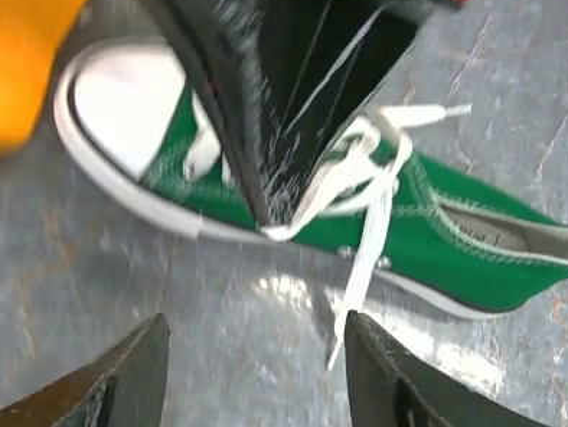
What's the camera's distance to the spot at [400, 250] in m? Its depth is about 0.260 metres.
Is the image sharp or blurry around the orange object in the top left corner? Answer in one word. Blurry.
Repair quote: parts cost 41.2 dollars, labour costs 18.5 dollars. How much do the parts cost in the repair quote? The parts cost 41.2 dollars.
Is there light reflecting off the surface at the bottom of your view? Yes, bright patches of light are reflecting off the grey surface.
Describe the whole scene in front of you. A green canvas shoe with white laces and a white toe cap lies on a grey, cracked surface. A glossy black tool-like part reaches down from the top to the laces, and dark gripper fingers show at the bottom edge. Part of an orange object is visible in the top left corner.
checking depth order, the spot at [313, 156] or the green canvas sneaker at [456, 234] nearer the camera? The spot at [313, 156] is nearer.
